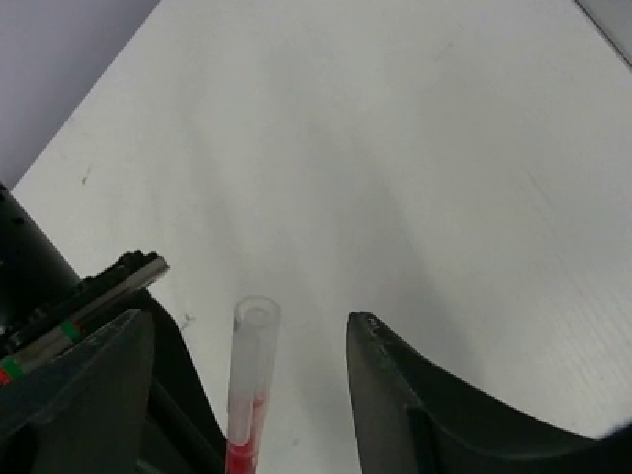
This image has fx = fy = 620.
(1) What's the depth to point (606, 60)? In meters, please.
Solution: 0.320m
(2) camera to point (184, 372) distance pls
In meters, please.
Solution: 0.213m
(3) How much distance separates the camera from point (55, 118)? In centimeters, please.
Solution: 75.9cm
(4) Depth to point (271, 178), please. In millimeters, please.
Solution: 461mm
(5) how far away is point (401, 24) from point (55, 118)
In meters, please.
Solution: 0.517m
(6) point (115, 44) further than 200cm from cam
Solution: no
